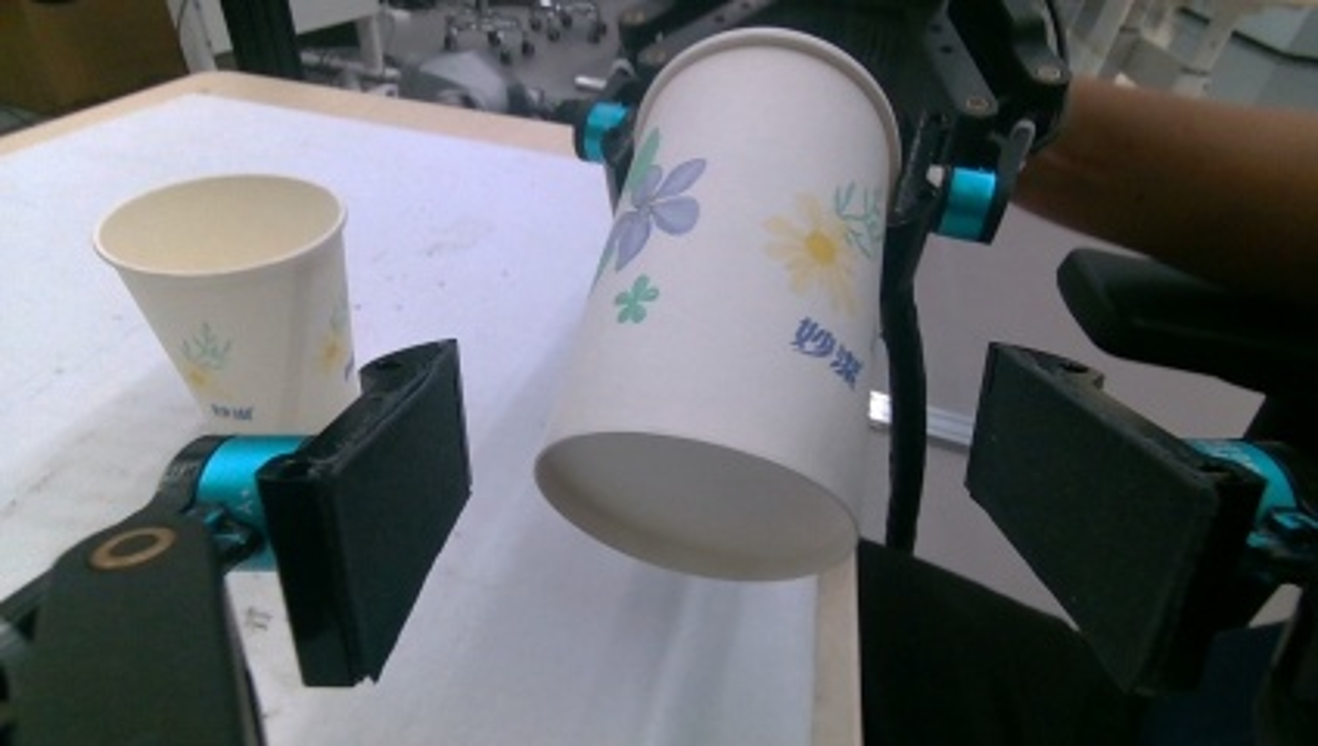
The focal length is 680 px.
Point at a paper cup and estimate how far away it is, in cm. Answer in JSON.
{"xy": [700, 458], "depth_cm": 9.4}
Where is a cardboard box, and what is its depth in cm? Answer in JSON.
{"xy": [88, 51], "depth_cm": 194.7}
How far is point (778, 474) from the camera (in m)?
0.093
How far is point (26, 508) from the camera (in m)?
0.219
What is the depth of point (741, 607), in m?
0.216
